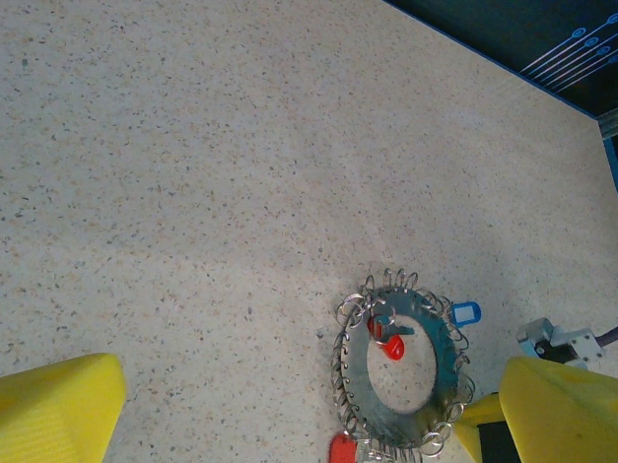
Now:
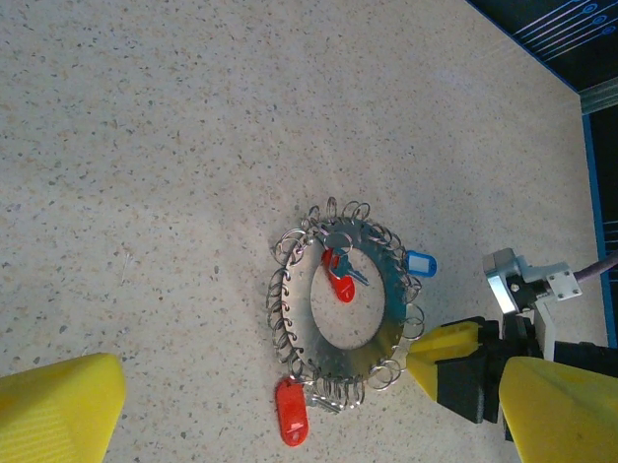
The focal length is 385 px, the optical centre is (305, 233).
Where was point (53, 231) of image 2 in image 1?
[111, 282]
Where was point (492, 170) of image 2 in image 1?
[511, 201]
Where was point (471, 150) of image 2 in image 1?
[487, 183]
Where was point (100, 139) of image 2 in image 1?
[147, 202]
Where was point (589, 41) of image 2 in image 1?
[597, 71]
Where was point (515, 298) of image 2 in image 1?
moved
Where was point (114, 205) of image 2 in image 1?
[160, 257]
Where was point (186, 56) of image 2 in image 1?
[216, 126]
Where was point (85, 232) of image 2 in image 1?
[136, 283]
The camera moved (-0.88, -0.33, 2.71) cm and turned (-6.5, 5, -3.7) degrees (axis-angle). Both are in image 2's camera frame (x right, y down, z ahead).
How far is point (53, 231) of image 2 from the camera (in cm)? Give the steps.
In image 1: (111, 282)
Lens distortion: small
With the camera's turn undone = (111, 282) rotated by (6.5, -5, 3.7) degrees = (67, 225)
Parallax in x = 67 − 53 = 14 px
Pixels from centre = 67 − 305 = -238 px
Depth = (focal length × move right − pixels from centre × move ahead) ÷ parallax = (385 × (-0.88) − (-238) × 2.71) ÷ 14 = (-338.8 − (-644.98)) ÷ 14 = 306.18 ÷ 14 = 21.9 cm
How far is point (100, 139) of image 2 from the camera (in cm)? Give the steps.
In image 1: (147, 202)
Lens distortion: small
With the camera's turn undone = (147, 202) rotated by (6.5, -5, 3.7) degrees = (107, 143)
Parallax in x = 107 − 100 = 7 px, too small to triangulate
Estimated depth ≈ 23.4 cm
